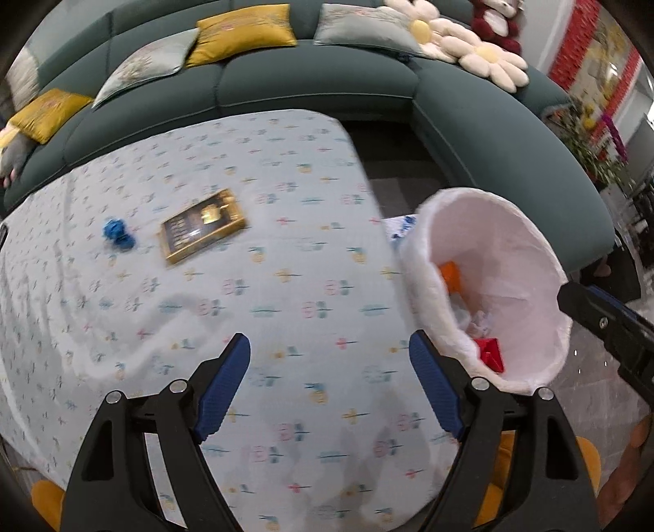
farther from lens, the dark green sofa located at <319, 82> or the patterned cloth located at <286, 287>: The dark green sofa.
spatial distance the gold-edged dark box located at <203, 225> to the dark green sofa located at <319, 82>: 68.9cm.
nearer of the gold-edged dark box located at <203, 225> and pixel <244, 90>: The gold-edged dark box located at <203, 225>.
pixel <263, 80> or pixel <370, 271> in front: Pixel <370, 271>.
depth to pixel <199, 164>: 30.0cm.
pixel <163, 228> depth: 23.3cm.
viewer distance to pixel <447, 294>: 38.8cm.
